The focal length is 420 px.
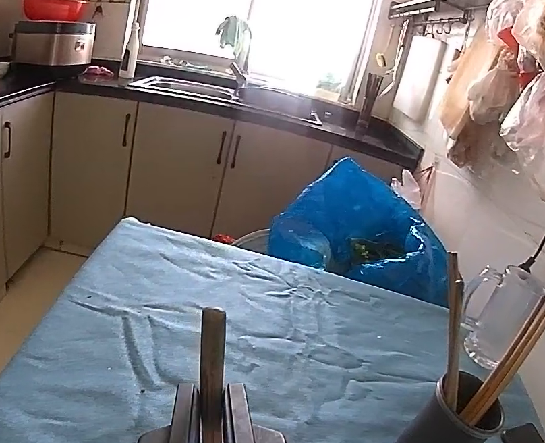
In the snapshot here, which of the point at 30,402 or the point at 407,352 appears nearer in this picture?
the point at 30,402

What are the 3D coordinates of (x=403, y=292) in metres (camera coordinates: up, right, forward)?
(-0.125, 0.251, 0.752)

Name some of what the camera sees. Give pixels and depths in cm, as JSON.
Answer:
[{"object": "counter", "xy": [108, 350], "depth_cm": 39.3}]

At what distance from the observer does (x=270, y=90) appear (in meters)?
1.539

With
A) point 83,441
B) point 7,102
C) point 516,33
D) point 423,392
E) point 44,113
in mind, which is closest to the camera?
point 83,441

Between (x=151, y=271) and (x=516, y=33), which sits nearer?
(x=151, y=271)

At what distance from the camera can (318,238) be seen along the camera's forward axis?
0.905m

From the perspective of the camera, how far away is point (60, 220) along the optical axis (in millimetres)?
1668

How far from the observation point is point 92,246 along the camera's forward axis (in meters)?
1.719

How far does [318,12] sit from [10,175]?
159.4 centimetres

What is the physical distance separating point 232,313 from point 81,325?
191mm

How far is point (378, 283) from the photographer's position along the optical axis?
0.742 m

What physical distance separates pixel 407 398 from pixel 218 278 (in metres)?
0.304

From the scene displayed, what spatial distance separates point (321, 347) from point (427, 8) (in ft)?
4.621

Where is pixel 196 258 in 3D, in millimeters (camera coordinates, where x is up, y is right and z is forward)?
(-54, -113, 611)

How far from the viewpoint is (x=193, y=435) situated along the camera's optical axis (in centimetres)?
8.7

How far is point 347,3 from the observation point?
6.154 feet

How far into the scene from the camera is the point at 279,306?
1.835ft
